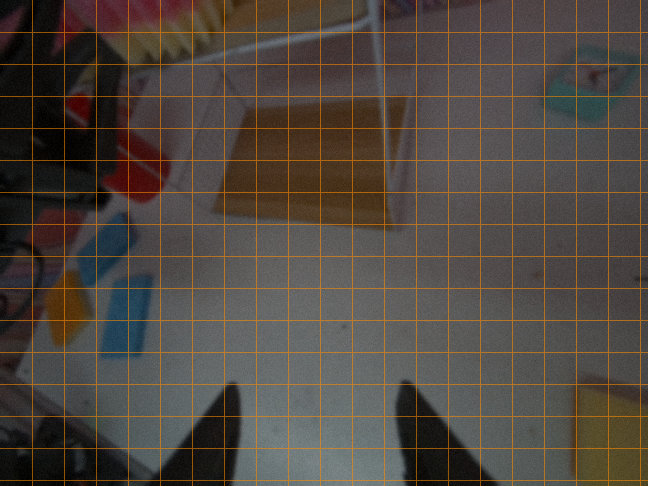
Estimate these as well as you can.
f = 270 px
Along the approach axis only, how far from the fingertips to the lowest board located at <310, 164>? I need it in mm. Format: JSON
{"result_mm": 349}
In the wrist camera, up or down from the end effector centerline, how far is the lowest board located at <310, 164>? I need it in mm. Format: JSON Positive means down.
{"down_mm": -1}
